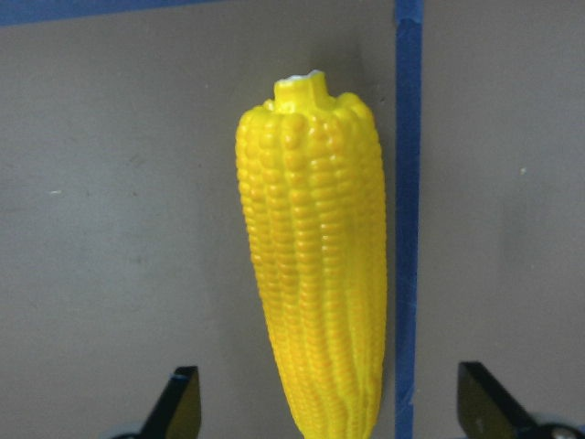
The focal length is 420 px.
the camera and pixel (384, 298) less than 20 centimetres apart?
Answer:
yes
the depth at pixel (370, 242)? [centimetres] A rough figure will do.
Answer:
15 centimetres
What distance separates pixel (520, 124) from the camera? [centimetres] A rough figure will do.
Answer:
17 centimetres
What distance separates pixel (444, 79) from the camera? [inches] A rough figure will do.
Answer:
6 inches
